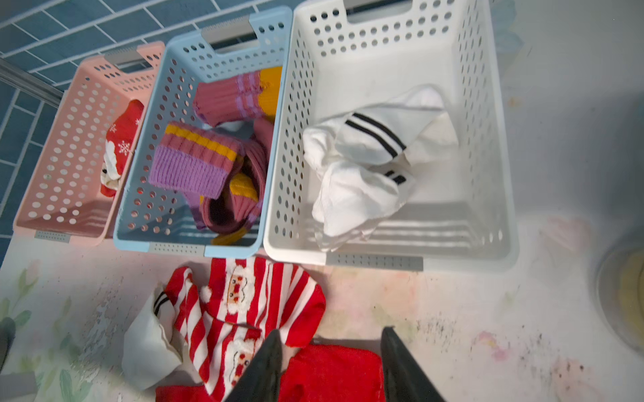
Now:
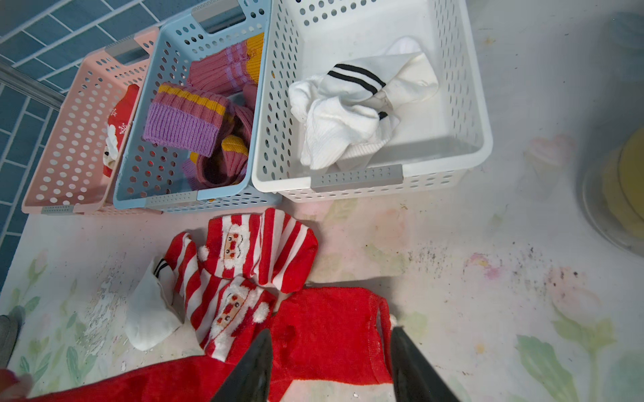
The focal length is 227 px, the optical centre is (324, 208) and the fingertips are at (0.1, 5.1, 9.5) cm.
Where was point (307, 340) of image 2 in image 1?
[315, 401]
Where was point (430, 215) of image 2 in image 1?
[441, 284]
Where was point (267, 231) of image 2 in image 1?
[275, 284]
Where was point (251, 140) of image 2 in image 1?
[264, 197]
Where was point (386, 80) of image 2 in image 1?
[406, 142]
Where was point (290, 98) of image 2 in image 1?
[305, 145]
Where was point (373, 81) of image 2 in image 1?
[393, 142]
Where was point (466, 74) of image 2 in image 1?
[492, 145]
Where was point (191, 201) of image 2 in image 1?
[197, 255]
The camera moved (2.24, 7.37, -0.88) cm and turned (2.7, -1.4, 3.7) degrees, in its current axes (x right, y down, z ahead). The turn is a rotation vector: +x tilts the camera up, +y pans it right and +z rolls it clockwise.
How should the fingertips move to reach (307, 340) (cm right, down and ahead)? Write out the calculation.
Match in image 1: (315, 401)
Lens distortion: small
Corrected for the turn = (315, 401) rotated by (-2.7, 1.4, -3.7) degrees = (334, 420)
Parallax in y = 420 - 340 = 80 px
Pixels from centre = 420 - 208 = 212 px
Depth = (focal length * move down - pixels from centre * move ahead) / parallax = (227 * 7.37 - 212 * (-0.88)) / 80 = (1672.99 - (-186.56)) / 80 = 1859.55 / 80 = 23.2 cm
Right of the camera ≈ -1.8 cm
Down from the camera ≈ 12.6 cm
Offset = (right, down, depth) - fingertips = (-1.8, 12.6, 23.2) - (0.1, 5.1, 9.5) = (-1.9, 7.5, 13.7) cm
Is that point where the fingertips would close? no
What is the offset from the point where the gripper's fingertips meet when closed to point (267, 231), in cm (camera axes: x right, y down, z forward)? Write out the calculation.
Match in image 1: (275, 284)
Lens distortion: small
Corrected for the turn = (275, 284) rotated by (-2.7, 1.4, -3.7) degrees = (285, 299)
Parallax in y = 299 - 231 = 68 px
Pixels from centre = 299 - 208 = 91 px
Depth = (focal length * move down - pixels from centre * move ahead) / parallax = (227 * 7.37 - 91 * (-0.88)) / 68 = (1672.99 - (-80.08)) / 68 = 1753.07 / 68 = 25.8 cm
Right of the camera = (x - centre x) * depth / focal length = (267 - 324) * 25.8 / 227 = -6.5 cm
Down from the camera = (y - centre y) * depth / focal length = (231 - 208) * 25.8 / 227 = 2.6 cm
Offset = (right, down, depth) - fingertips = (-6.5, 2.6, 25.8) - (0.1, 5.1, 9.5) = (-6.6, -2.5, 16.3) cm
Is that point where the fingertips would close? no
